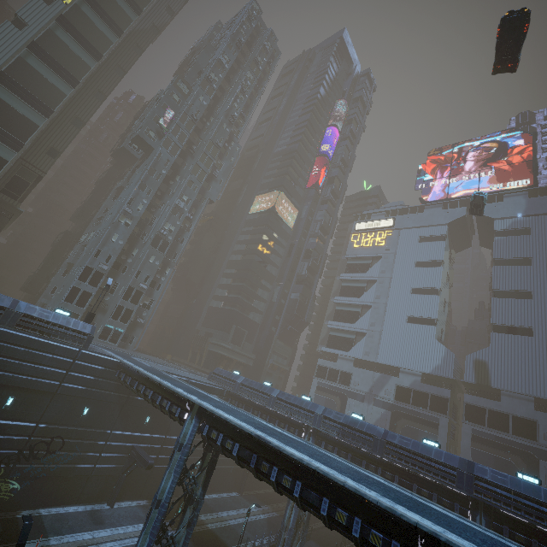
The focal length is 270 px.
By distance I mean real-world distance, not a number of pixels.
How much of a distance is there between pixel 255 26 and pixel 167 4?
794 inches

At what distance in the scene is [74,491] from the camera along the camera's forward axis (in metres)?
23.5

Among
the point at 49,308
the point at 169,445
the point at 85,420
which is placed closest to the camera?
the point at 85,420

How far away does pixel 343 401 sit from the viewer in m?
51.4

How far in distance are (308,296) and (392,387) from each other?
85.9ft

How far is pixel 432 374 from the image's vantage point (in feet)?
147

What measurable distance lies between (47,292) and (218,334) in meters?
28.2

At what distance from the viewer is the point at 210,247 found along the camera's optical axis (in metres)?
66.6

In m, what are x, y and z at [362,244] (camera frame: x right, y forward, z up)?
(21.55, 66.00, 6.91)

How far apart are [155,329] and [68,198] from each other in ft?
159

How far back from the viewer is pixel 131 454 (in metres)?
26.4

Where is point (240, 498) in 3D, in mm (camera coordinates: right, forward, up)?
(-4290, 35656, -29361)

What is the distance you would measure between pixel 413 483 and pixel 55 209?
91651 mm

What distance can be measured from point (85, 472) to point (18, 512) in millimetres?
4343

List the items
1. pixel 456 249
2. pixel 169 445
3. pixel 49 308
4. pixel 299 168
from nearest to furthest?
pixel 169 445 → pixel 49 308 → pixel 456 249 → pixel 299 168

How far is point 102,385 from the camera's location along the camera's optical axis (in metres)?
24.9

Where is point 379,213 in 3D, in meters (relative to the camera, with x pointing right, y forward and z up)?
(26.15, 67.75, 14.93)

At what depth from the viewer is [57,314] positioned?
23250 mm

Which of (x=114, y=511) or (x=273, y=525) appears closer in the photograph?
(x=114, y=511)

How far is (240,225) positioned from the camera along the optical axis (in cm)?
6962

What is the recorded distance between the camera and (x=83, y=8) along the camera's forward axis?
38156mm

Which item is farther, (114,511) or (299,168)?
(299,168)
